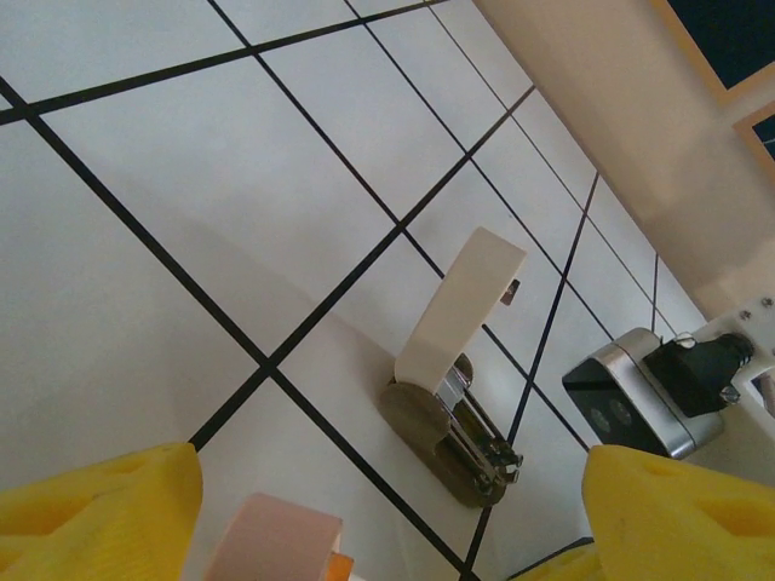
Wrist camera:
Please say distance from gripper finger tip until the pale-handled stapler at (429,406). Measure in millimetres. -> Looks like 65 mm.
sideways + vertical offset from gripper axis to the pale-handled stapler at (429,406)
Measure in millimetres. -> It's 13 mm right and 31 mm down in the gripper's frame.
